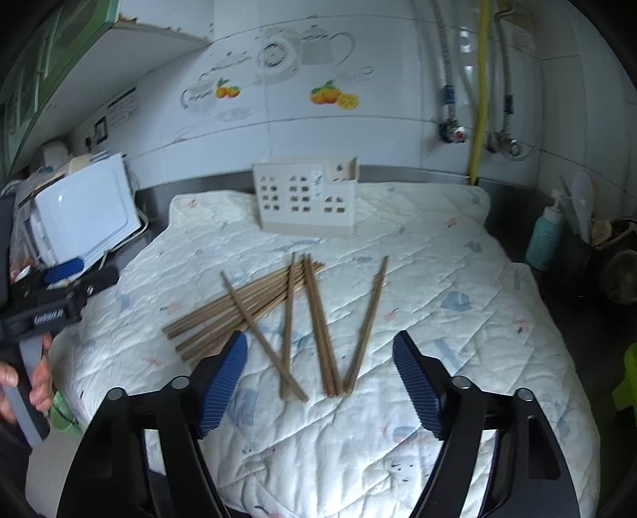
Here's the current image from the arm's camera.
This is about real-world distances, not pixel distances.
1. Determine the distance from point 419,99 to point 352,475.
586 mm
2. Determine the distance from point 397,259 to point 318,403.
259 mm
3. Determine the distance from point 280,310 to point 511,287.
337 mm
